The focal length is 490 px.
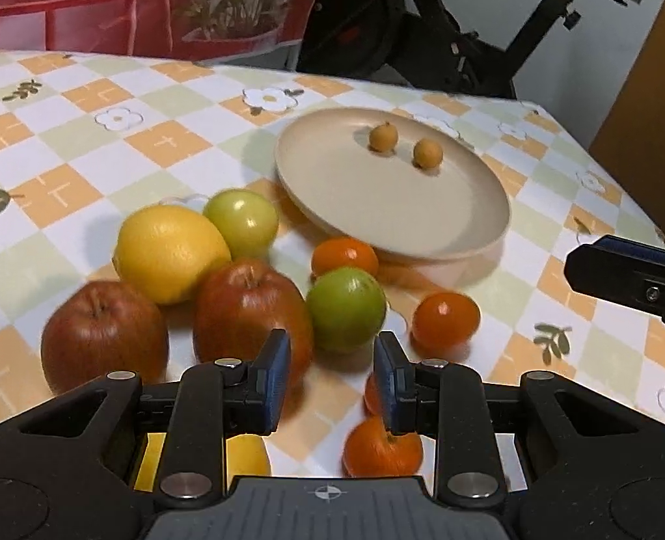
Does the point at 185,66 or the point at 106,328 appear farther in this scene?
the point at 185,66

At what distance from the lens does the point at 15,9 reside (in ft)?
2.053

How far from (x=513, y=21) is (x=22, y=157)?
1.407 meters

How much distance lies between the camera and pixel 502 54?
3.663ft

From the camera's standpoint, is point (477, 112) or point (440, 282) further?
point (477, 112)

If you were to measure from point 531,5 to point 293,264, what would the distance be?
52.63 inches

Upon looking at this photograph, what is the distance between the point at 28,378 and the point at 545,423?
0.782ft

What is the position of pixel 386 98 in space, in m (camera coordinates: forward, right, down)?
(0.531, 0.063, -0.195)

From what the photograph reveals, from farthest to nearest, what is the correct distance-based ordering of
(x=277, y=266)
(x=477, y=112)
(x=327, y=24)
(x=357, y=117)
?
(x=327, y=24)
(x=477, y=112)
(x=357, y=117)
(x=277, y=266)

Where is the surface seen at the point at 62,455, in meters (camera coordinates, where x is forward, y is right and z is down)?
(0.064, -0.042, 0.030)

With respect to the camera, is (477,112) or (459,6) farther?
(459,6)

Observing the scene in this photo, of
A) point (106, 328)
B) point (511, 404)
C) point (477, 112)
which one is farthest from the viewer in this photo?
point (477, 112)

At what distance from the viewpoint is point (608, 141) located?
0.806 m

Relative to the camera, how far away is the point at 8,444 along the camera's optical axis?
2.53 inches

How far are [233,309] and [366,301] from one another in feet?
0.232

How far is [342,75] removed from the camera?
1415 millimetres

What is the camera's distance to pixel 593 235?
16.97 inches

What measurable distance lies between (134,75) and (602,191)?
53.5 cm

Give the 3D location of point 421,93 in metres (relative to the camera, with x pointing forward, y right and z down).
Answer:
(0.569, 0.111, -0.217)

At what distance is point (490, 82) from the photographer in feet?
3.873

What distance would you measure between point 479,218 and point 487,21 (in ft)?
4.040

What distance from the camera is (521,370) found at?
0.297 m

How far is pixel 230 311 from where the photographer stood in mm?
216
